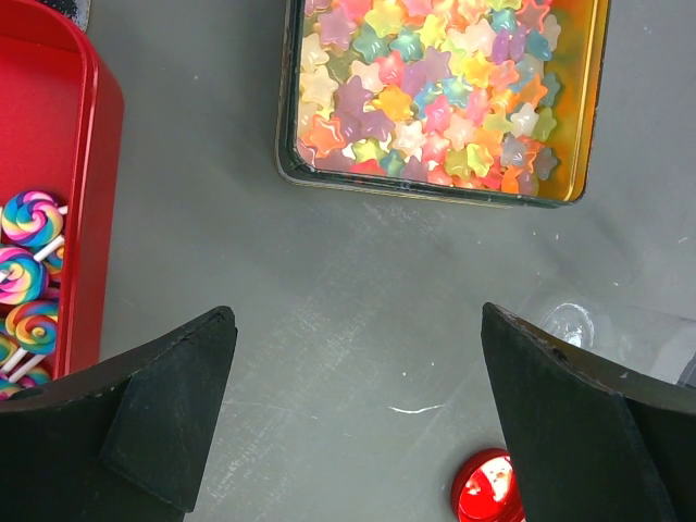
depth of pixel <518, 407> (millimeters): 115
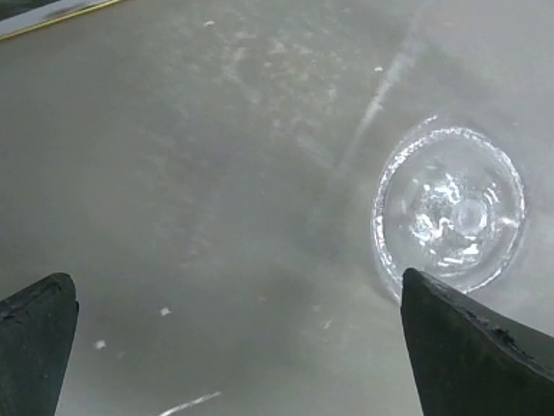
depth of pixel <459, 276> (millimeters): 199
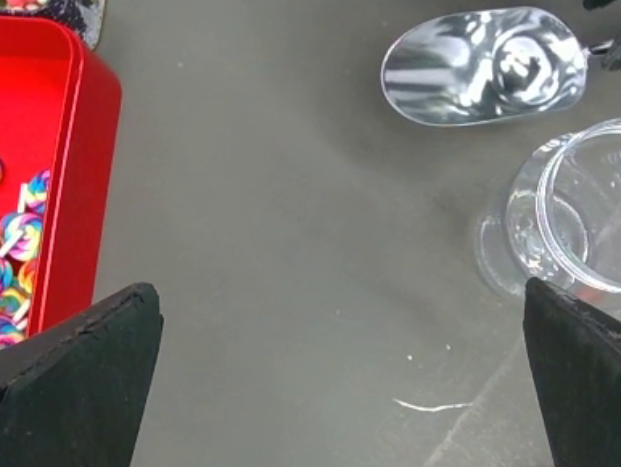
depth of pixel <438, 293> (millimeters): 341
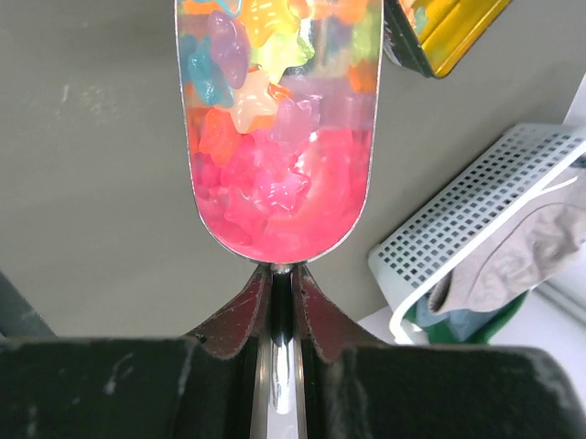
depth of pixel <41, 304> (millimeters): 294
